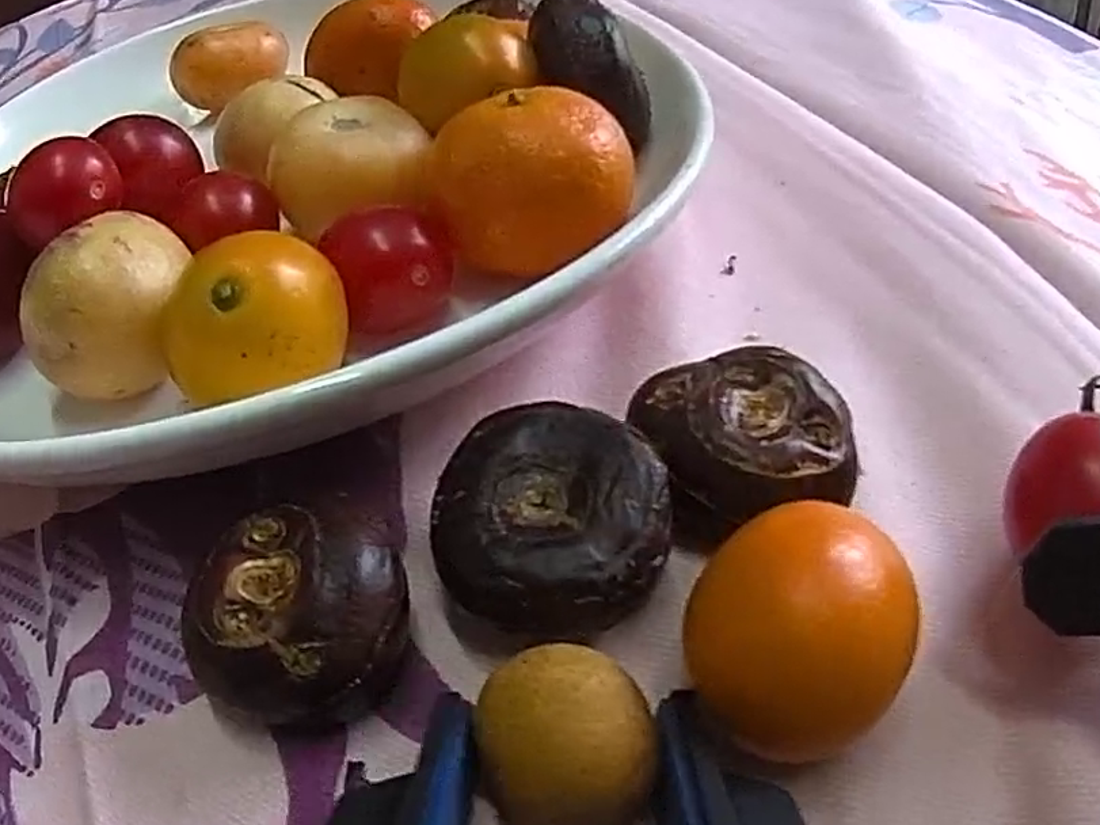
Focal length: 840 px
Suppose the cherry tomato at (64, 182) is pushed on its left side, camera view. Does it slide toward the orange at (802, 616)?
yes
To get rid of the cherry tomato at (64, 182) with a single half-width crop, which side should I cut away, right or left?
left
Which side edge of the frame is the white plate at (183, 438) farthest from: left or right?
right
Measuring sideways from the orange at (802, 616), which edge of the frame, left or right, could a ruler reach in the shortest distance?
right
